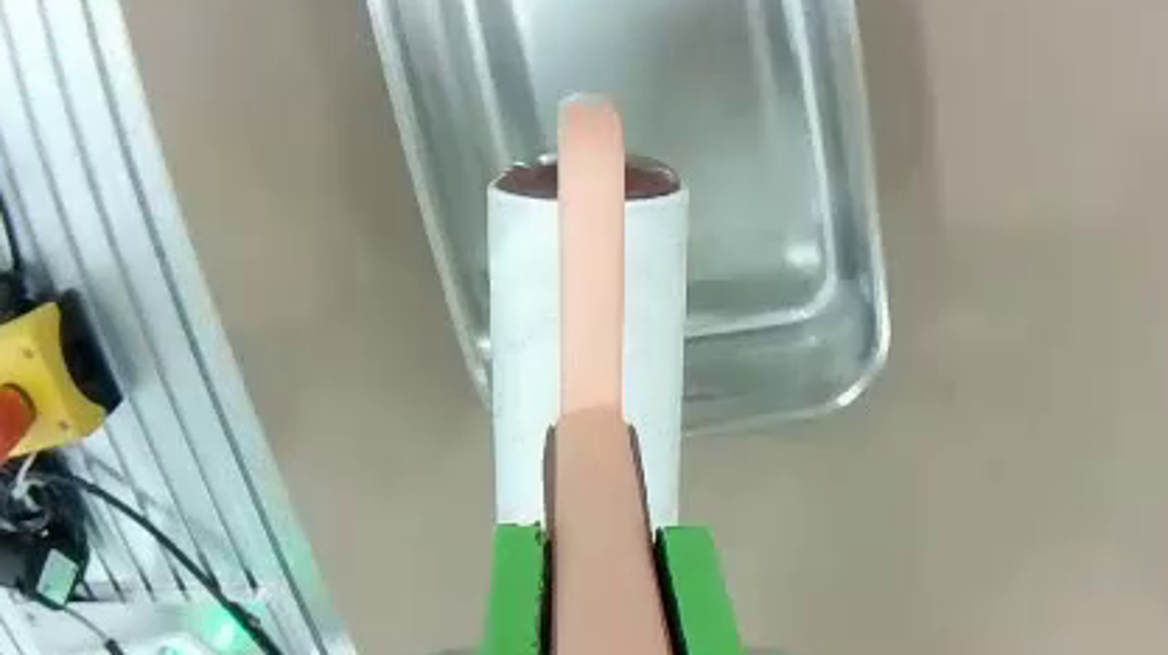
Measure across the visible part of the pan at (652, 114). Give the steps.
Physical span ≈ 12.8 cm
Edges: (404, 155), (863, 81)
Span in pixels = √((863 − 404)² + (155 − 81)²) = 465 px
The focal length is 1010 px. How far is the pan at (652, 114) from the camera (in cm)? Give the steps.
Distance from the camera = focal length × physical span / span in pixels = 1010 × 12.8 / 465 = 27.8 cm
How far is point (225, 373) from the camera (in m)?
0.562
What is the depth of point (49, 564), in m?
0.585
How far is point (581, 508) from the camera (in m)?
0.144
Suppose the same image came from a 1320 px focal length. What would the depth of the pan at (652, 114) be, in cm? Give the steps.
Distance from the camera = focal length × physical span / span in pixels = 1320 × 12.8 / 465 = 36.3 cm
